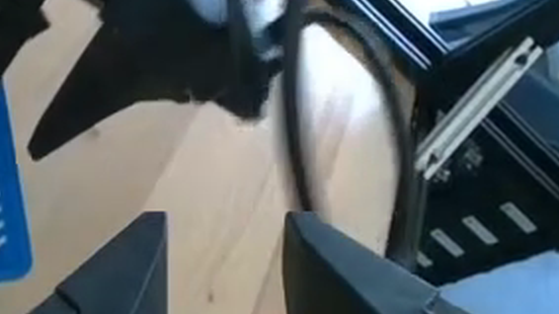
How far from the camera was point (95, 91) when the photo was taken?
0.277 metres

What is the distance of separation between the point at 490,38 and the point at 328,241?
0.570m

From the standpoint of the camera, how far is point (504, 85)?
0.614 m

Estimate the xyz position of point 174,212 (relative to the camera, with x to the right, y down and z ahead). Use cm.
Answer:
(-6.6, 3.4, 39.5)

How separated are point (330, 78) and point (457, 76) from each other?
143 mm

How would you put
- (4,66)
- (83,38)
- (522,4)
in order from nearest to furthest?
(4,66)
(83,38)
(522,4)

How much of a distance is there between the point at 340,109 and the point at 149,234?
48.6 cm

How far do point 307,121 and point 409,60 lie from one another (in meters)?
0.186

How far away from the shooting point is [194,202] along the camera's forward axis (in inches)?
16.11

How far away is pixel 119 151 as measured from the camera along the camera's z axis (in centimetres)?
38.5

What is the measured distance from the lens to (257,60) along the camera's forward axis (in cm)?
22.1

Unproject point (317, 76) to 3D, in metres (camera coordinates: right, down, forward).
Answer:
(0.030, -0.071, 0.567)

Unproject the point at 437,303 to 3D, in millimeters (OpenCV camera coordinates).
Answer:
(17, 16, 77)

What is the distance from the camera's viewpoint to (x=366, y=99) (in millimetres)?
606

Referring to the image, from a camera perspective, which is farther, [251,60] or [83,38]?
[83,38]

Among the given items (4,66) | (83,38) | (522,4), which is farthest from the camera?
(522,4)

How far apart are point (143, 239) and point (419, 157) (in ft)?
1.759

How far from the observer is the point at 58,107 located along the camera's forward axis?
286 mm

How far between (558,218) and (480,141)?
0.398 ft

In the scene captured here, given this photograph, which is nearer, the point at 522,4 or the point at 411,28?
the point at 522,4

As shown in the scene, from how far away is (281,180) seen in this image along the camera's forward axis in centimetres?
47.8

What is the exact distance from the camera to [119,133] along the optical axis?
0.390m

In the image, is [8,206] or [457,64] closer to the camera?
[8,206]
